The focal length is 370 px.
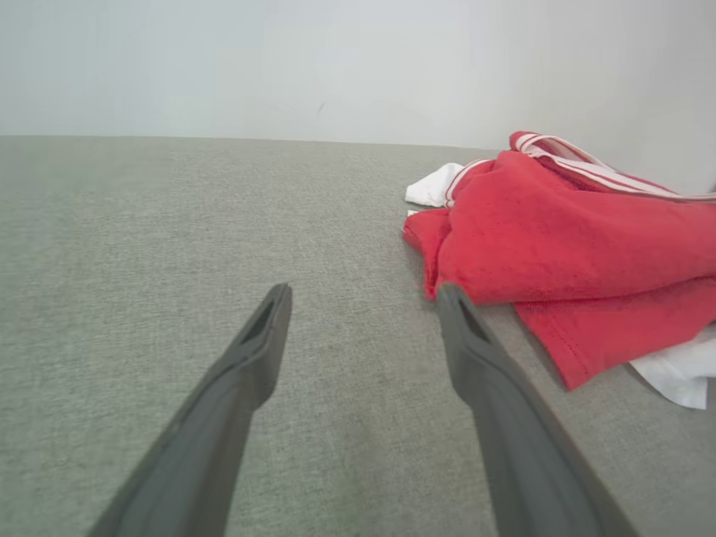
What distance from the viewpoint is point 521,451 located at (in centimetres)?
6.1

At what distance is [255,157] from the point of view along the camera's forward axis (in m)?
0.35

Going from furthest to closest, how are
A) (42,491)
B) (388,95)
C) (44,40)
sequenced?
(388,95), (44,40), (42,491)

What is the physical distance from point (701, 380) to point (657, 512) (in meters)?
0.10

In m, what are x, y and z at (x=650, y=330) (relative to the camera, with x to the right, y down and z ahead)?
(0.177, 0.038, 0.209)

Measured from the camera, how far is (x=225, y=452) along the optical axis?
0.07 metres

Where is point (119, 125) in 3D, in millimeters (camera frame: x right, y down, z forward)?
(-337, -203, 506)

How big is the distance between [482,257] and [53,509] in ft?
0.73

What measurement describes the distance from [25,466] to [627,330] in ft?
0.98

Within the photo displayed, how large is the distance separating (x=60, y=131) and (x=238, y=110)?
0.792 feet

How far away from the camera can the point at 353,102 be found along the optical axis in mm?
600

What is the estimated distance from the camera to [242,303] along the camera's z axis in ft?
0.64

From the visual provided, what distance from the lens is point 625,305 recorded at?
0.22 m

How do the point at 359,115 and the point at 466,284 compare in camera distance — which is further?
the point at 359,115

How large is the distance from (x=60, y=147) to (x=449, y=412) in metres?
0.38

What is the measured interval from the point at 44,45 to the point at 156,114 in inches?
5.54

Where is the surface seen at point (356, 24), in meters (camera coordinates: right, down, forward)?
(-0.003, -0.361, 0.536)

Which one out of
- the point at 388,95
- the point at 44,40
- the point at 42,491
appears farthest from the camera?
the point at 388,95

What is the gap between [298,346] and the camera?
0.18 metres

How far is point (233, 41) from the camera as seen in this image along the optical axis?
1.634ft

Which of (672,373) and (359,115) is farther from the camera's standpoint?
(359,115)

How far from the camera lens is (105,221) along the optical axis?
0.749 ft

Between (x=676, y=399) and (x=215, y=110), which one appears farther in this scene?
(x=215, y=110)
